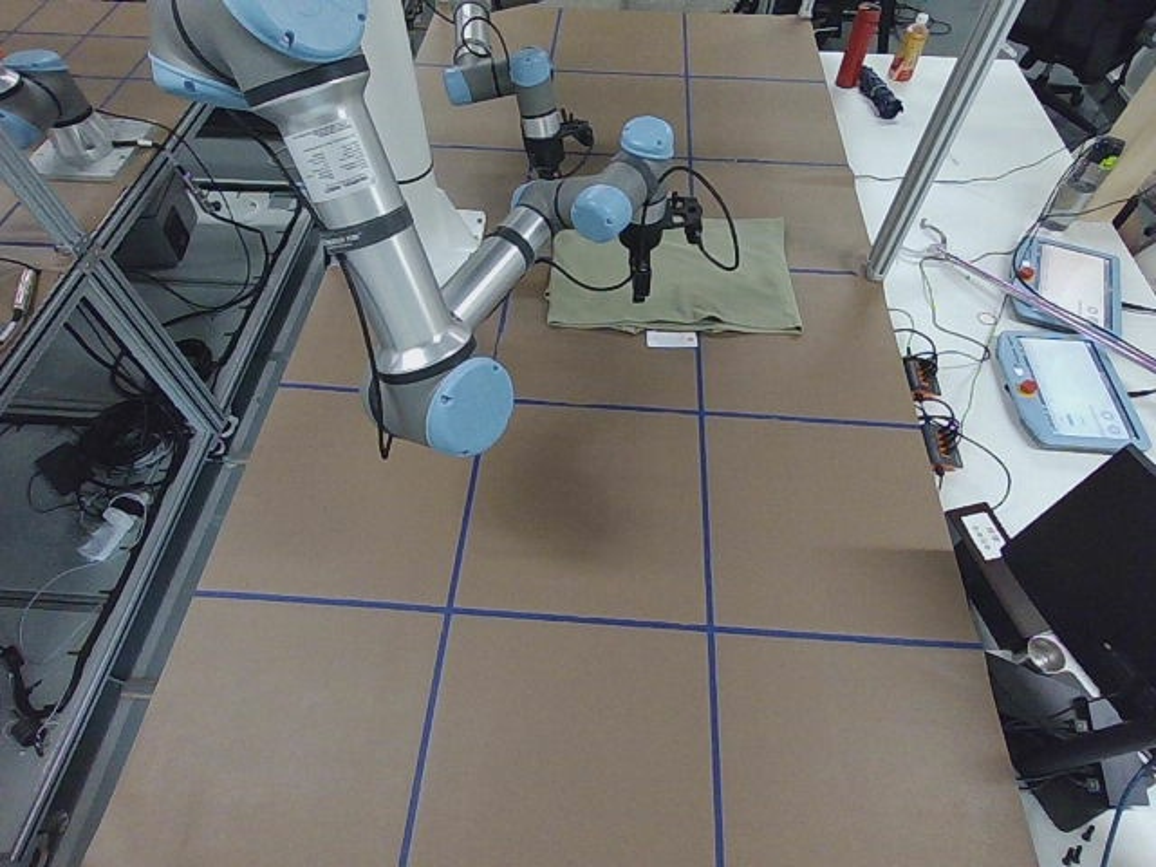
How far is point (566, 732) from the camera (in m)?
0.922
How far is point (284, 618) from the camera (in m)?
1.012
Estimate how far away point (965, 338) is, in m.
1.481
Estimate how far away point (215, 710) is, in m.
0.936
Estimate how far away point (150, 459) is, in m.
1.979
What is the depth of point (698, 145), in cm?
173.6
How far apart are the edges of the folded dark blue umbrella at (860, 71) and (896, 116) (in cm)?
22.4
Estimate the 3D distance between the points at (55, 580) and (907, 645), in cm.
205.8
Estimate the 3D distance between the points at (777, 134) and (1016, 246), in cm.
65.3
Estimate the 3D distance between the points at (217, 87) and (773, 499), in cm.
95.3
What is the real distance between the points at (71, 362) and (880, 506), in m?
2.473
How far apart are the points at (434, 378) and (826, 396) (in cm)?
83.0
